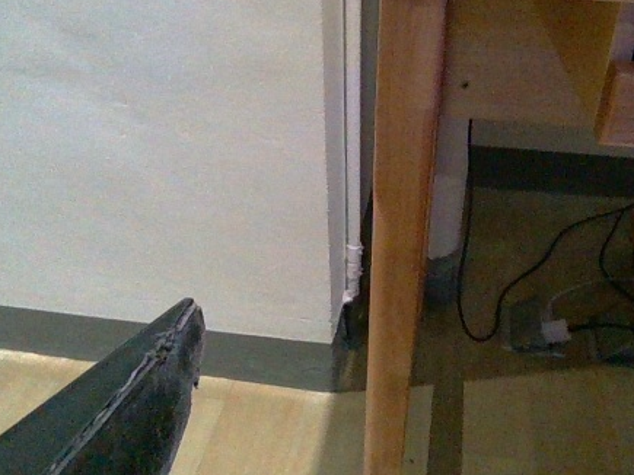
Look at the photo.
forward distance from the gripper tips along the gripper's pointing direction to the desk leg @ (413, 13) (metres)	0.261
